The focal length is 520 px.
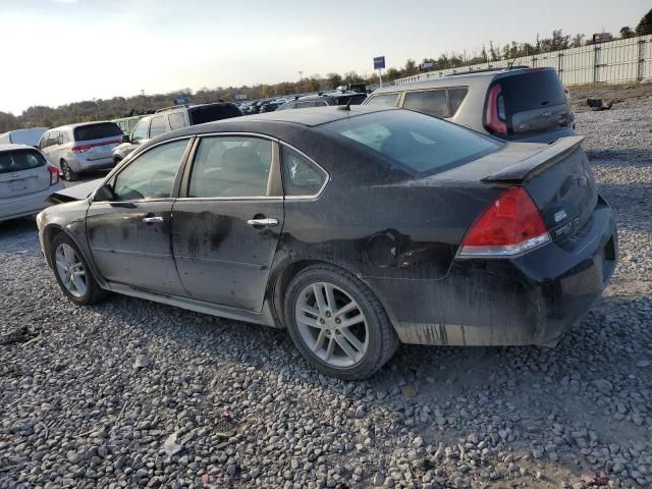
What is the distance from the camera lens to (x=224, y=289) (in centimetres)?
370

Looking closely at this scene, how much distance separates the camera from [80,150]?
15750 mm

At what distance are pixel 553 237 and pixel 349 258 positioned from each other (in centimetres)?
108

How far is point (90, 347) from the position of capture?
4.25 m

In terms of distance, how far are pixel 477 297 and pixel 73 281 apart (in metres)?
4.08

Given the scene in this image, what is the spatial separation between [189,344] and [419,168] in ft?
7.41

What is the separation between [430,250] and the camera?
8.96 ft

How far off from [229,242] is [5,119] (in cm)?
8714

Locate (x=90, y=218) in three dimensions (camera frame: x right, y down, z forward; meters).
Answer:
(-2.10, -0.23, 4.65)

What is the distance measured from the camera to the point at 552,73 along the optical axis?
7.13m

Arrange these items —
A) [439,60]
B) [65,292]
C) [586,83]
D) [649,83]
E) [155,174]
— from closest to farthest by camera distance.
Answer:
[155,174]
[65,292]
[649,83]
[586,83]
[439,60]

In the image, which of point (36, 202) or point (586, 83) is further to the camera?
point (586, 83)

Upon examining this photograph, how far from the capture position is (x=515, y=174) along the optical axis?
2.63 meters

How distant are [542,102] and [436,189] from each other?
15.8ft

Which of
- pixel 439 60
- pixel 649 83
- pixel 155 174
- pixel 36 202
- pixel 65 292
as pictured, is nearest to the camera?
pixel 155 174

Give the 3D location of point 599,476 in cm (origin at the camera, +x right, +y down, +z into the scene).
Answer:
(120, 101, 229)

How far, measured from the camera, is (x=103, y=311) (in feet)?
16.3

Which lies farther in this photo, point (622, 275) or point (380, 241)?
point (622, 275)

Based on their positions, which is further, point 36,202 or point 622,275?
point 36,202

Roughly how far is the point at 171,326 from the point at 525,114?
4.98 m

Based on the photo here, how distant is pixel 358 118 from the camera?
3682 mm

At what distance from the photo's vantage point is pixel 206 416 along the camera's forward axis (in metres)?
3.14

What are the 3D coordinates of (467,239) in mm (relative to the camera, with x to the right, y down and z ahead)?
(711, -23, 2635)
